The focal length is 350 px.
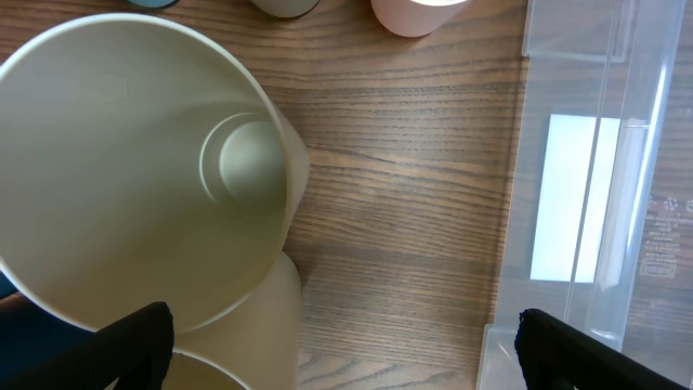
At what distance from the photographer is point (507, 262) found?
26.8cm

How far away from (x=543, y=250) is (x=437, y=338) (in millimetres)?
106

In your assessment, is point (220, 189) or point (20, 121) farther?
point (220, 189)

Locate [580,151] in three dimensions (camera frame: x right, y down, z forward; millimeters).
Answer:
(172, -33, 256)

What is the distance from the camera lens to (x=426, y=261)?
27.0 cm

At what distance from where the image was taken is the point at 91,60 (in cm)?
10.9

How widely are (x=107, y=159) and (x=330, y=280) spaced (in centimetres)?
17.4

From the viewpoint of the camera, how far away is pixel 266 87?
0.257 m

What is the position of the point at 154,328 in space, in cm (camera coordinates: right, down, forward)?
(-4.8, 3.3, 8.6)

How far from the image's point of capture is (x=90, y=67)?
0.367ft

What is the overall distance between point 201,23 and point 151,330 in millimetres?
237

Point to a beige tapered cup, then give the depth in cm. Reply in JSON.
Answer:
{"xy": [142, 163], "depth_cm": 17.2}

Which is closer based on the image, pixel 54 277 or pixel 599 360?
pixel 599 360

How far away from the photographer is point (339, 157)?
0.262 meters

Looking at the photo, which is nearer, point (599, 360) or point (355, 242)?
point (599, 360)

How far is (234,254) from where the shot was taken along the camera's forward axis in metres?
0.173

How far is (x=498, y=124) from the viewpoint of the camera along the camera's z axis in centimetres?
25.8

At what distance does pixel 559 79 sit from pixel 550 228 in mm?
109
